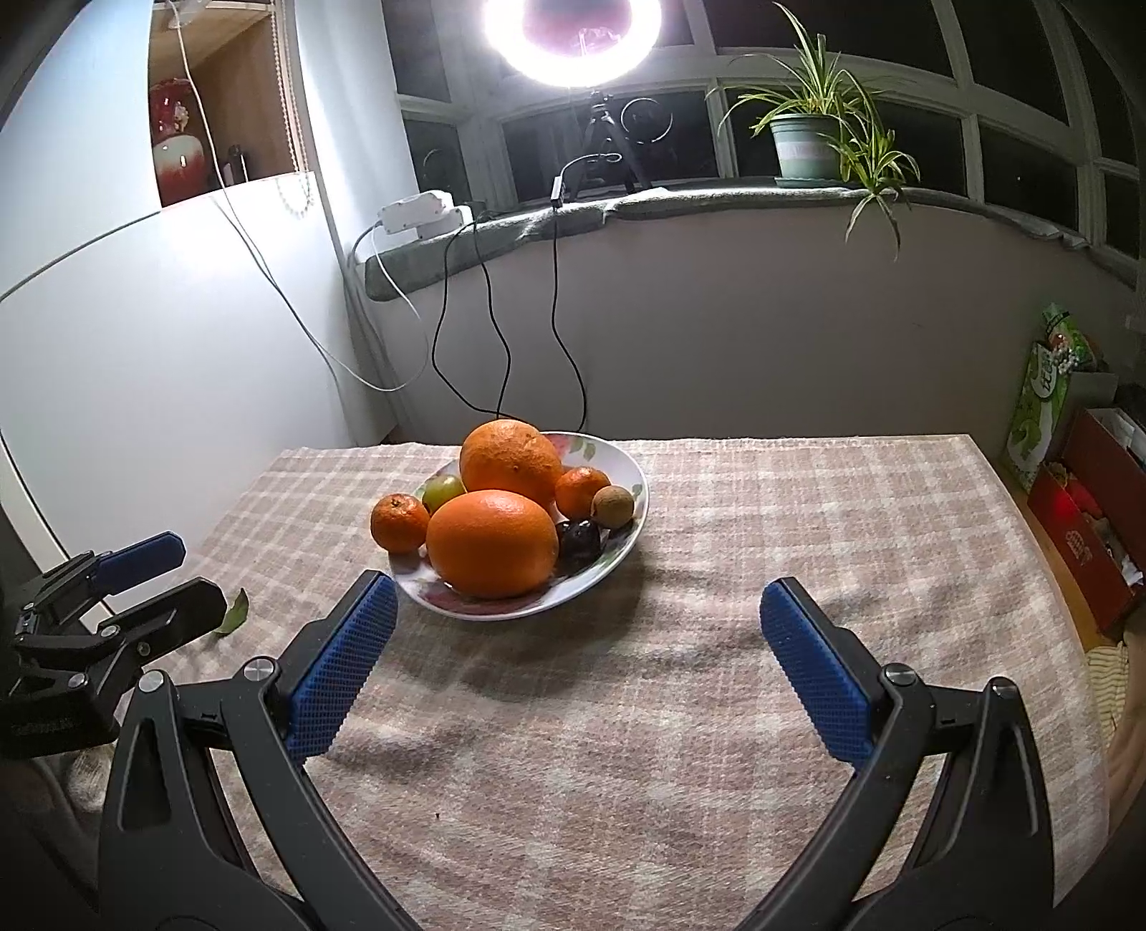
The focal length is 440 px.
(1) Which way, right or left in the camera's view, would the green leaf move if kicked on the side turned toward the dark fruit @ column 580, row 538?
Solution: left
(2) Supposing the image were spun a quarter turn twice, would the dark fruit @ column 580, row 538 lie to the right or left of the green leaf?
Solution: left
